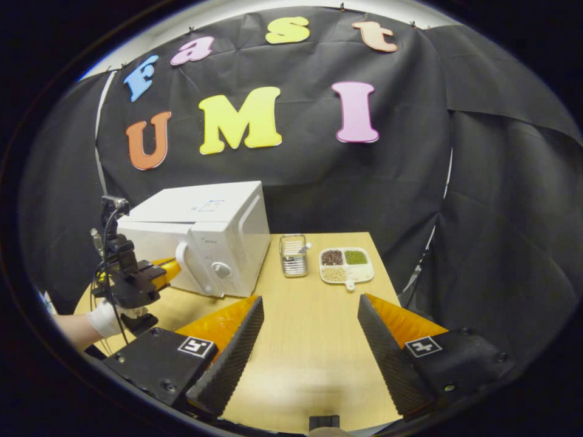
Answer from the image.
Could you estimate how far point (214, 335) is from the camera in inches?
=> It's roughly 3.2 inches from the lens.
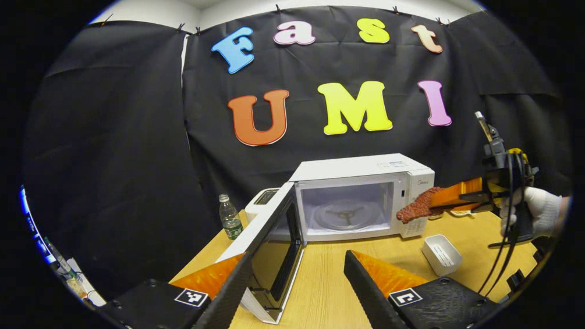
Could you estimate how far point (166, 175) is from the camera in inches?
=> It's roughly 29.7 inches from the lens.
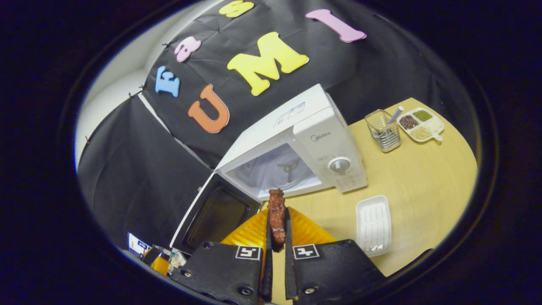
Could you estimate how far point (349, 79) is from the camera in inches?
=> It's roughly 18.1 inches from the lens.
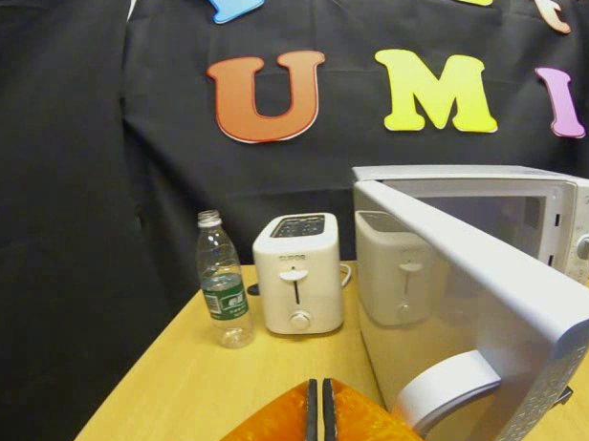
Could you estimate how far point (108, 108) is from the camera in inches?
=> It's roughly 25.9 inches from the lens.
